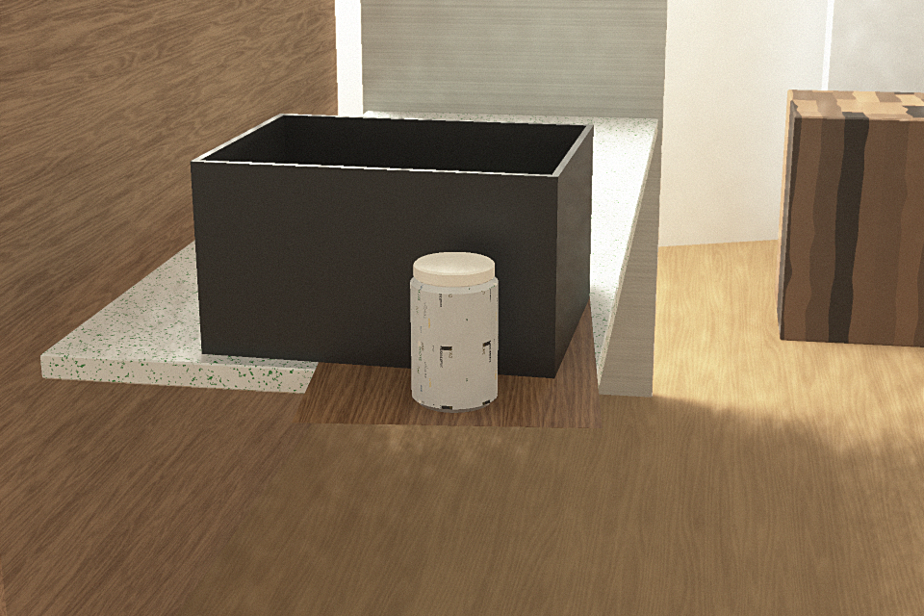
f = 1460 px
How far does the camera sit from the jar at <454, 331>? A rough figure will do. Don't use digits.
one hundred forty-three centimetres
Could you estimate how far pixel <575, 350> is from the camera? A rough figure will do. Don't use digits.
one hundred sixty-four centimetres
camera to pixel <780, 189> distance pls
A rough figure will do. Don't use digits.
four hundred forty-seven centimetres
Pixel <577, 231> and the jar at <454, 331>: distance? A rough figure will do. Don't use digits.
thirty centimetres
